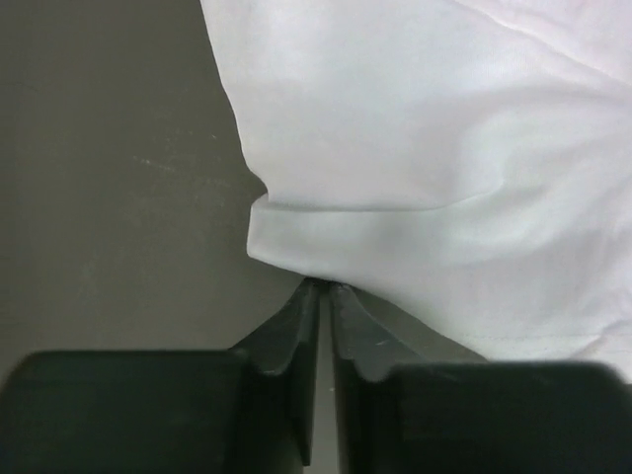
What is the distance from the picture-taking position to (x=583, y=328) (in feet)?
0.483

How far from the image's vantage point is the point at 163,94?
0.140 metres

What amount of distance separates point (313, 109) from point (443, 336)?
0.102m

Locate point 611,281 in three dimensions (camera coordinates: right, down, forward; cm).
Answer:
(11.0, 1.7, 14.5)

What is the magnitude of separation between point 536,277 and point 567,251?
0.048 feet

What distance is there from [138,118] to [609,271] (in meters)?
0.186

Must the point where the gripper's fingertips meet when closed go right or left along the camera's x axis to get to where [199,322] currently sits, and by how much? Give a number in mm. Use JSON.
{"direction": "left", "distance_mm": 50}

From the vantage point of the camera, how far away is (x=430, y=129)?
0.451 feet

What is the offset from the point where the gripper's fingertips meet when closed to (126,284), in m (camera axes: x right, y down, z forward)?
(-0.079, 0.000, 0.005)

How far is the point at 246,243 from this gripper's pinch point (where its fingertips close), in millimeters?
34

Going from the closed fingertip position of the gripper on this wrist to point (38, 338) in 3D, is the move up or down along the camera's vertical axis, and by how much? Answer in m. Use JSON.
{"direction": "down", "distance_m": 0.023}

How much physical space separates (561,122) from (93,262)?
0.185m

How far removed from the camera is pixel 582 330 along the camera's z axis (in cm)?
14.7

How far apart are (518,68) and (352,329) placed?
0.361 ft

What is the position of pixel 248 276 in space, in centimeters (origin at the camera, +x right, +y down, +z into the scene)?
(-2.9, 1.6, 15.3)

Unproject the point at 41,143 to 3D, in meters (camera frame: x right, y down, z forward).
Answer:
(-0.106, -0.036, 0.144)

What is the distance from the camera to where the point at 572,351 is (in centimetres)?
14.8

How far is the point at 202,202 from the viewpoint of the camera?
0.147 m

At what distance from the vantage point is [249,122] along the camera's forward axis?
0.140 meters

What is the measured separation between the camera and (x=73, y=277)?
0.154 m

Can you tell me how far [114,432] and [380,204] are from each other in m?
0.122

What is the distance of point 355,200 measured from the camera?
5.63 inches
